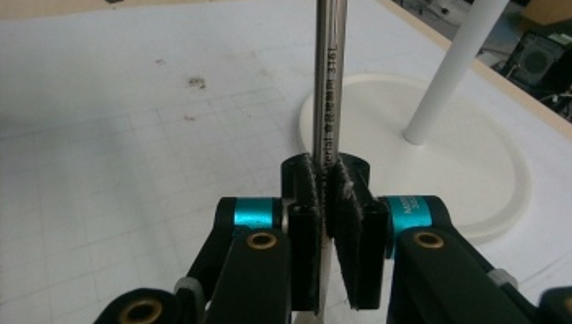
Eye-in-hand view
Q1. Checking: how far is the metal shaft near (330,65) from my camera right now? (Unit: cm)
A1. 9.1 cm, roughly.

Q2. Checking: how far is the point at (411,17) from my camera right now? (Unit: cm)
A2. 58.2 cm, roughly.

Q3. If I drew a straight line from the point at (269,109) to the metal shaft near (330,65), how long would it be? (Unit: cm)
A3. Just about 24.9 cm.

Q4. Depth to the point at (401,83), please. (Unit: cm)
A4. 38.2 cm.

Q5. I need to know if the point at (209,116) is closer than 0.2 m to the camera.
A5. No

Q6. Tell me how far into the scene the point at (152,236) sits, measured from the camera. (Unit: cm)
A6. It's 22.9 cm away.

